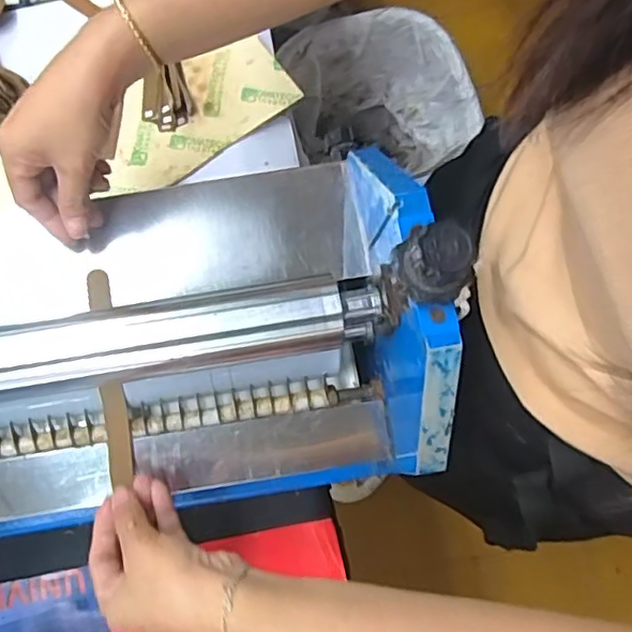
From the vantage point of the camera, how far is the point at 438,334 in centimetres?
35.8

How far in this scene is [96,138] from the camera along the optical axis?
1.247 feet

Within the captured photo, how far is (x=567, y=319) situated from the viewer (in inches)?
13.87

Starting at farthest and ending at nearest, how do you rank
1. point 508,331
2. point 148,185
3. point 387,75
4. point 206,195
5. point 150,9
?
point 387,75
point 148,185
point 206,195
point 508,331
point 150,9

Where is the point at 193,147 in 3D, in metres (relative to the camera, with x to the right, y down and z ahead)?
(-0.120, -0.163, 0.605)

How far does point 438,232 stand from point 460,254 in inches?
0.58

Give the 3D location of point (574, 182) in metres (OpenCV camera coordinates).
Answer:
(0.096, -0.050, 0.255)

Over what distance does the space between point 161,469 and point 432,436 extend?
193 millimetres

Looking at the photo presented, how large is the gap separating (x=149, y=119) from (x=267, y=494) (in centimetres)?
36.8

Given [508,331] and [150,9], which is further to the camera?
[508,331]

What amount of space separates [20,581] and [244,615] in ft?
0.95

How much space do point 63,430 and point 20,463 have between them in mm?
39

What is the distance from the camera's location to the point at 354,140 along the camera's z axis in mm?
507

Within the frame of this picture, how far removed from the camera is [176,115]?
602mm

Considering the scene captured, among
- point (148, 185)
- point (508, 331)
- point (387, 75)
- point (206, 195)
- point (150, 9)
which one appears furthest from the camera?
point (387, 75)

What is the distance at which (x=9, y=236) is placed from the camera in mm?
456

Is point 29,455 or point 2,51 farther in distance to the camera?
point 2,51

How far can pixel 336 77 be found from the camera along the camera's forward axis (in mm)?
1229

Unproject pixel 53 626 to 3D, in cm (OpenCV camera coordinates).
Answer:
(-22.1, 26.0, 50.7)

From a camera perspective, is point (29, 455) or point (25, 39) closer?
point (29, 455)

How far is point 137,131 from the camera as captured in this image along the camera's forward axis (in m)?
0.60

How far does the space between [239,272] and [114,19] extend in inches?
7.07

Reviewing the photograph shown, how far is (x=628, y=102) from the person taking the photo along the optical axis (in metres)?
0.24
